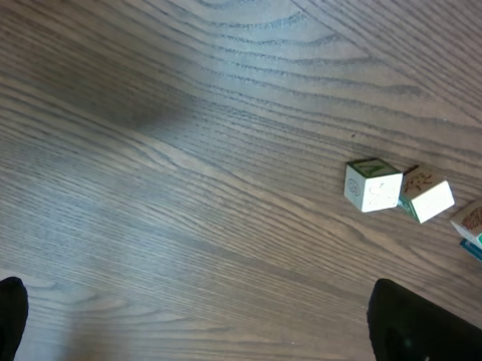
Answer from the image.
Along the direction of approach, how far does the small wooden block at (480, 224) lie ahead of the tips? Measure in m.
about 0.172 m
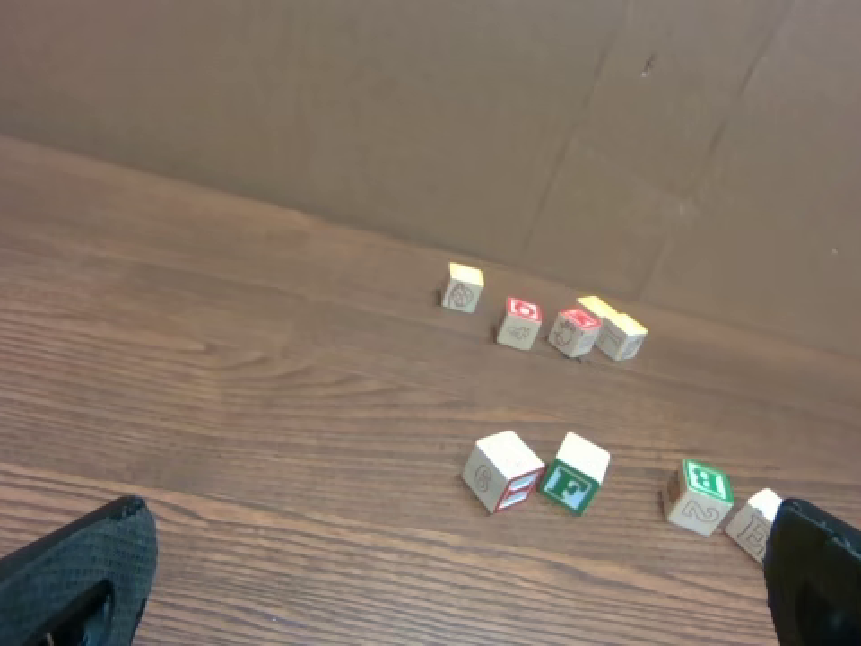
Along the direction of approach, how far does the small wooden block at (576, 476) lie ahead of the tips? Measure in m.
about 0.193 m
